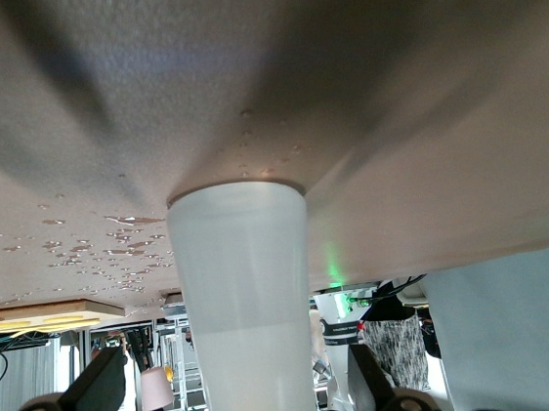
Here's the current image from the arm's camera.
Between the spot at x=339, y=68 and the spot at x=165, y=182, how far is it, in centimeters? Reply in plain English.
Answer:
8.8 centimeters or so.
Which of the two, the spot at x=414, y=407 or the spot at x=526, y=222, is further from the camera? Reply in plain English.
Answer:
The spot at x=526, y=222 is farther.
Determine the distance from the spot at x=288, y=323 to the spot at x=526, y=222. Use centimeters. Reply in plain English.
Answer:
About 37.3 centimeters, straight-line.
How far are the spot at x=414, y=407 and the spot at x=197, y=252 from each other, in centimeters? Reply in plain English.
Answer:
approx 10.4 centimeters
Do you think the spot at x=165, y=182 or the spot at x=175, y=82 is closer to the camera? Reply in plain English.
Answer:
The spot at x=175, y=82 is closer to the camera.
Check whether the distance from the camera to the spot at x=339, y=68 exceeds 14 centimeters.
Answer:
no
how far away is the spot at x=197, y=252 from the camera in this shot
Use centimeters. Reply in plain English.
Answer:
About 16.9 centimeters.
